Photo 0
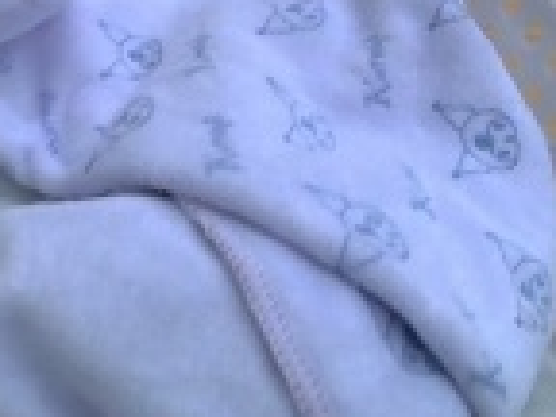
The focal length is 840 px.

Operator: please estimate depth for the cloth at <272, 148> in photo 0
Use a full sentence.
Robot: The camera is separated from the cloth at <272, 148> in photo 0 by 226 millimeters.
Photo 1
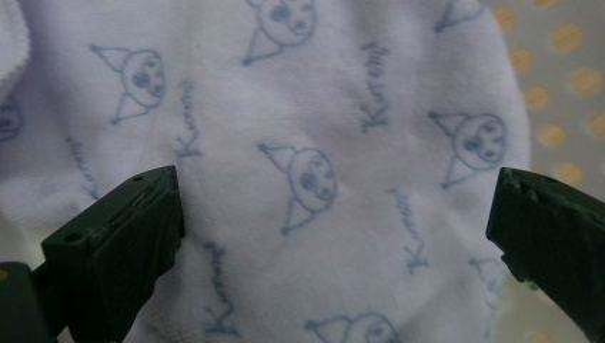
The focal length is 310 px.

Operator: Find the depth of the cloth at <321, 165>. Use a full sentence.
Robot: The depth of the cloth at <321, 165> is 90 millimeters.
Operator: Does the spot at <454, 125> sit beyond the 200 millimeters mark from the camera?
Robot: Nope.
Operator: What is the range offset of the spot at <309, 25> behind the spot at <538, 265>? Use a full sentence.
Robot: The range offset of the spot at <309, 25> beyond the spot at <538, 265> is 26 millimeters.
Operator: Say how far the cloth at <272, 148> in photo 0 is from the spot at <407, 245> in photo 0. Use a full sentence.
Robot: The direct distance between the cloth at <272, 148> in photo 0 and the spot at <407, 245> in photo 0 works out to 43 millimeters.
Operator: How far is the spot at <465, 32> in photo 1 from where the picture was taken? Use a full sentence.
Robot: The distance between the lens and the spot at <465, 32> in photo 1 is 96 millimeters.
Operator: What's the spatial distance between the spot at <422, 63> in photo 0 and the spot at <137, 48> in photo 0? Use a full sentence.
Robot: Between the spot at <422, 63> in photo 0 and the spot at <137, 48> in photo 0, the distance is 96 millimeters.
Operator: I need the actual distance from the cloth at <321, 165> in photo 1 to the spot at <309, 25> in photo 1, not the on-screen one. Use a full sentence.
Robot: A string stretched from the cloth at <321, 165> in photo 1 to the spot at <309, 25> in photo 1 would measure 45 millimeters.
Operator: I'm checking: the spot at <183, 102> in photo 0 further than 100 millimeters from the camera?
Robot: Yep.
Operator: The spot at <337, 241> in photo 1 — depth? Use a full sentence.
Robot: The spot at <337, 241> in photo 1 lies at roughly 92 millimeters from the camera.
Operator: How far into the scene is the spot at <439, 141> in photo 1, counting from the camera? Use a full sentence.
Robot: The image puts the spot at <439, 141> in photo 1 at a depth of 99 millimeters.
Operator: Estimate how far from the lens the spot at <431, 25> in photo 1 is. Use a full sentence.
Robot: Along the camera's viewing axis, the spot at <431, 25> in photo 1 is 97 millimeters out.
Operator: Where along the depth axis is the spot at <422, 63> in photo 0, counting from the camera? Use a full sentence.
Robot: The z-distance from the camera to the spot at <422, 63> in photo 0 is 272 millimeters.
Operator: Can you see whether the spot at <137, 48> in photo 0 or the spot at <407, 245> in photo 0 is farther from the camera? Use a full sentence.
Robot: Of the spot at <137, 48> in photo 0 and the spot at <407, 245> in photo 0, the camera is farther from the spot at <137, 48> in photo 0.
